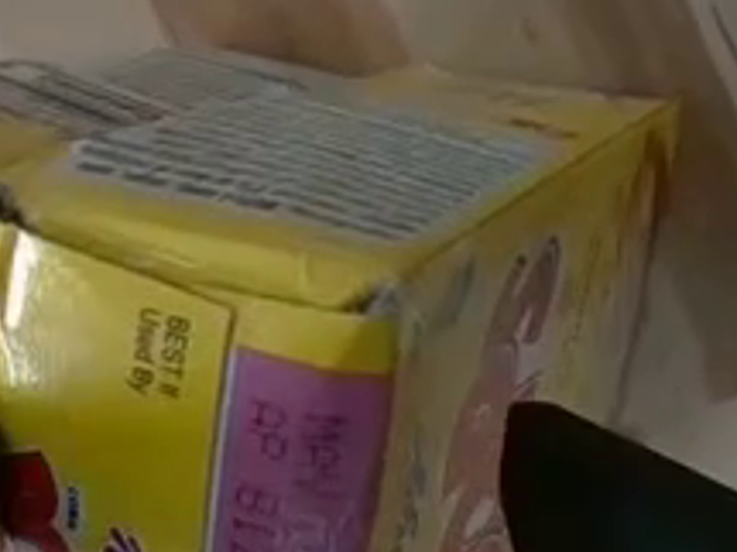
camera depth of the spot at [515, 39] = 19.9 centimetres.
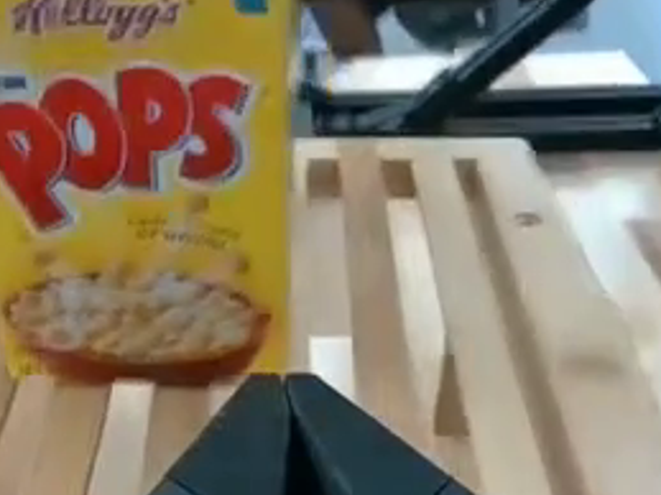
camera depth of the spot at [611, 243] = 58.1 centimetres.
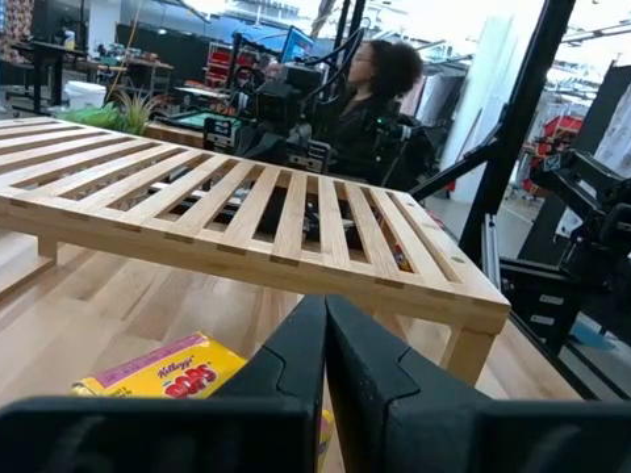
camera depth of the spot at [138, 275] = 51.7 centimetres.
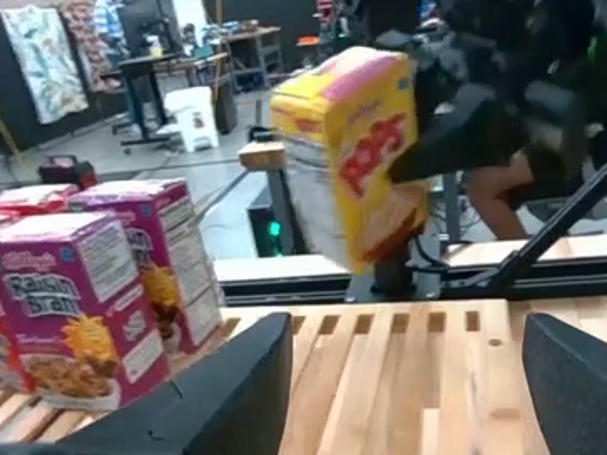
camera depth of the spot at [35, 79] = 475.2 centimetres.
